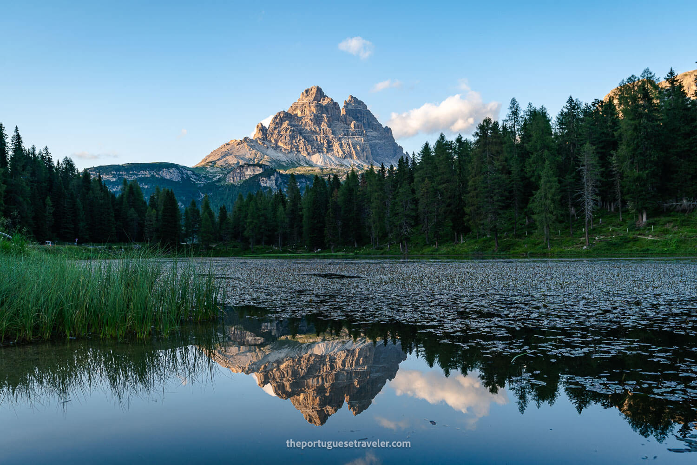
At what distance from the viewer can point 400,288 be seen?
20641mm

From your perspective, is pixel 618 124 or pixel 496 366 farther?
pixel 618 124

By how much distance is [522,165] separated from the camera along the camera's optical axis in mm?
79375

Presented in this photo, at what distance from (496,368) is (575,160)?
81360 mm

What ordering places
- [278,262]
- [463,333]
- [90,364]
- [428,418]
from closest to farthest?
[428,418], [90,364], [463,333], [278,262]

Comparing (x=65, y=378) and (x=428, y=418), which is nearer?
(x=428, y=418)

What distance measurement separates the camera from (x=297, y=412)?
609 cm

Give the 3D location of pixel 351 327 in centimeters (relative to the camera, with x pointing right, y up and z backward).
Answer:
(9, -271, -1168)

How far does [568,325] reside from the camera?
10898 millimetres

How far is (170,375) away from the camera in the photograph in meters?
7.95

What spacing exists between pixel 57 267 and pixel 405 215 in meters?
71.3

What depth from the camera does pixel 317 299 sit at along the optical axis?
17.5m

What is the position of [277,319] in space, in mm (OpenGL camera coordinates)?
(-2309, -2820, -13203)

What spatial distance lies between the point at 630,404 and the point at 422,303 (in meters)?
9.91

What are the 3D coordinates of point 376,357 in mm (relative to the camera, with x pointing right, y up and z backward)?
(594, -2679, -8758)

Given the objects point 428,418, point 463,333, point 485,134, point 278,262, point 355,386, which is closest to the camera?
point 428,418

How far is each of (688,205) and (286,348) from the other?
70.4 metres

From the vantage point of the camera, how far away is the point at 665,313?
12.3 metres

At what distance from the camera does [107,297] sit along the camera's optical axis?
36.5 feet

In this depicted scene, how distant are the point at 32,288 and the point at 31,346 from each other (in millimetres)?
1477

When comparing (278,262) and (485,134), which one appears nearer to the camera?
(278,262)

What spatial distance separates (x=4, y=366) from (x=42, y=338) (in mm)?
2722

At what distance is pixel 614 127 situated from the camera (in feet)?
251
